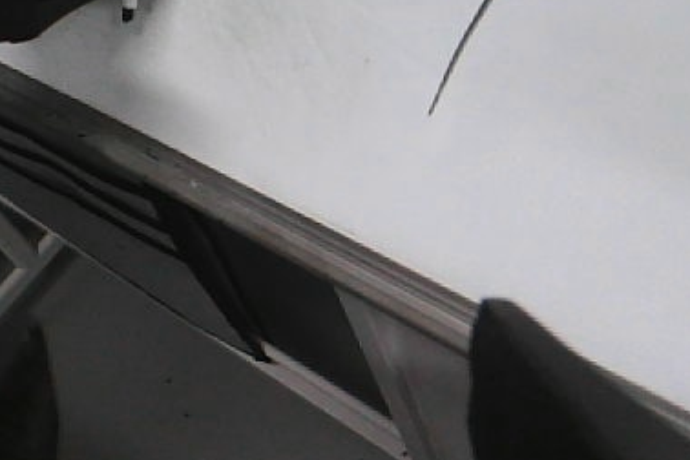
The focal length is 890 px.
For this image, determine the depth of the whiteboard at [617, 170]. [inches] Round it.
approx. 11 inches
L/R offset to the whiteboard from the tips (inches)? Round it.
right 4 inches
